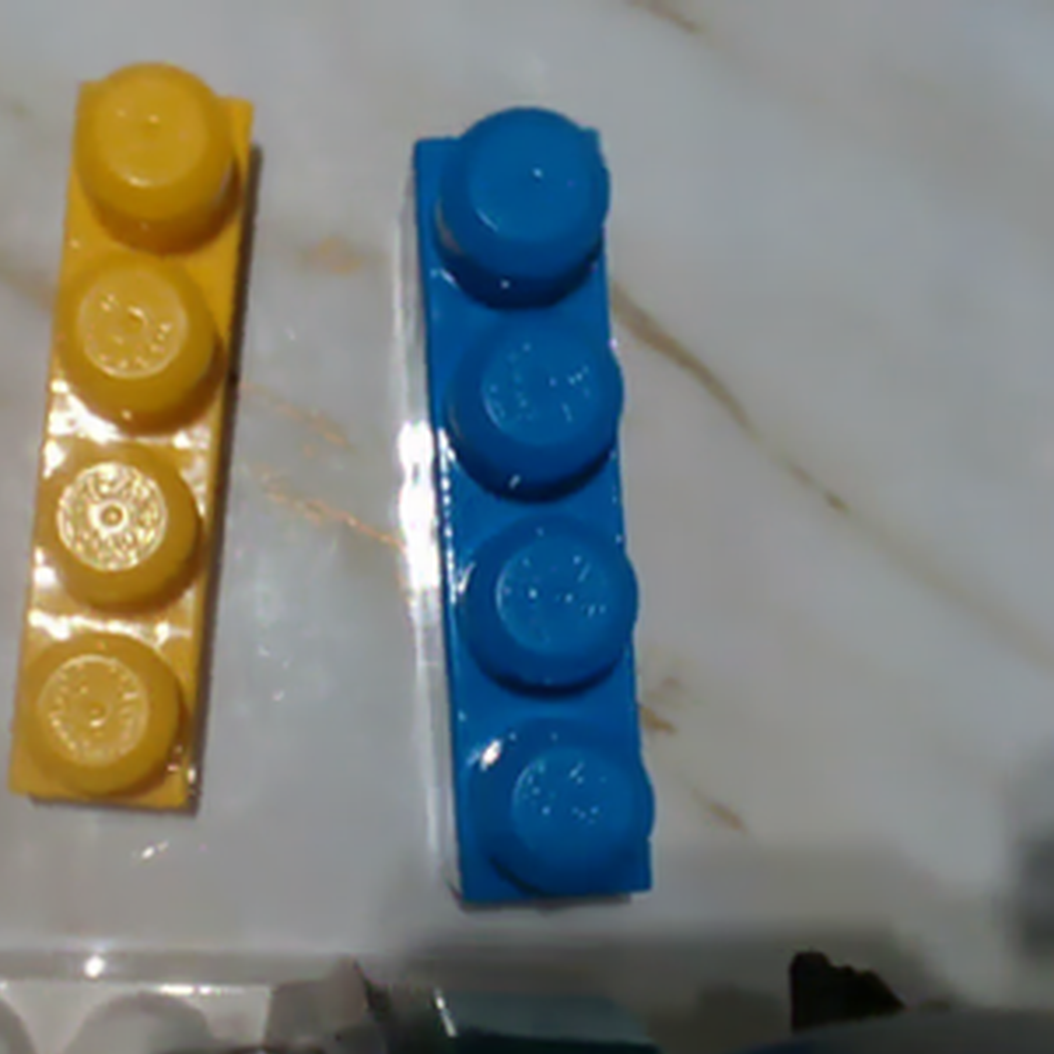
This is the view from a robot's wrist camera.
Which piece, left or right, would the blue brick seen at (537, 509) land in if the picture were sliced top to bottom at a point between the orange-yellow brick seen at (113, 442) and the blue brick seen at (537, 509)? Answer: right
Suppose the camera were aimed squarely at the orange-yellow brick seen at (113, 442). Which way, left or right, should it pan to center the blue brick seen at (537, 509)? Answer: right
